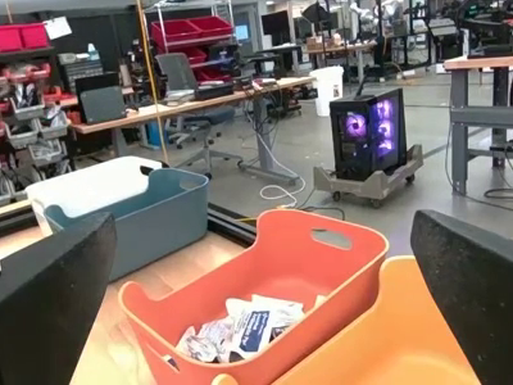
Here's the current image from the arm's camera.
Operator: How big is the sideways gap from the hand to the teal bin at (162,216), and which way? Answer in millimetres. Leave out the unit. Positive means left.
Robot: +87
Operator: How big is the sideways gap from the hand to the orange bin at (295,268), and which way? Answer in millimetres. Leave out the unit. Count left as positive.
Robot: -66
Operator: Along the approach axis, how far is the orange bin at (295,268) ahead of the jaws? Answer in millimetres. Leave out the unit.
Robot: 271
